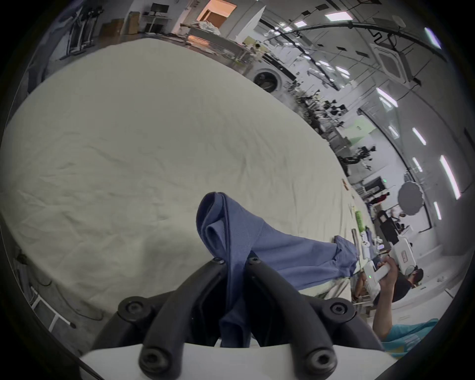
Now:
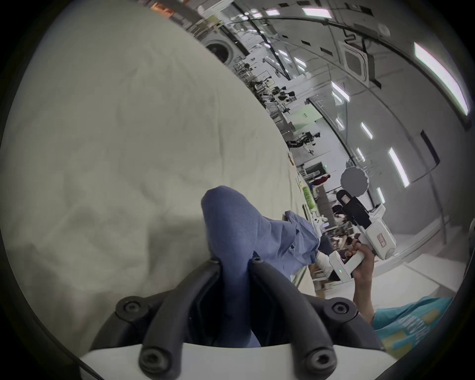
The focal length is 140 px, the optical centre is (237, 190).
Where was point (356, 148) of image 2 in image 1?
[412, 158]
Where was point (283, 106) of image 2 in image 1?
[337, 121]
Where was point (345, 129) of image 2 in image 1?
[400, 137]
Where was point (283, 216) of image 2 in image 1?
[332, 239]
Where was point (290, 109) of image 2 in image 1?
[344, 122]
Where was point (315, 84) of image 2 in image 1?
[362, 92]
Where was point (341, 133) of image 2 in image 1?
[397, 142]
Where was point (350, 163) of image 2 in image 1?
[408, 176]
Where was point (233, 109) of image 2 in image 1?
[297, 162]
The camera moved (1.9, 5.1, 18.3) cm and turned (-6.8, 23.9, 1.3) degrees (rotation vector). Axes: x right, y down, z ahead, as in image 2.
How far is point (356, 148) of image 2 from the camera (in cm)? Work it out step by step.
Same point in image 1: (412, 158)
Lens distortion: too large to triangulate
Depth by eye ≈ 752.4 cm
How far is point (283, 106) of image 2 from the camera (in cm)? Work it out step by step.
Same point in image 1: (337, 121)
Lens distortion: too large to triangulate
Depth by eye ≈ 441.2 cm
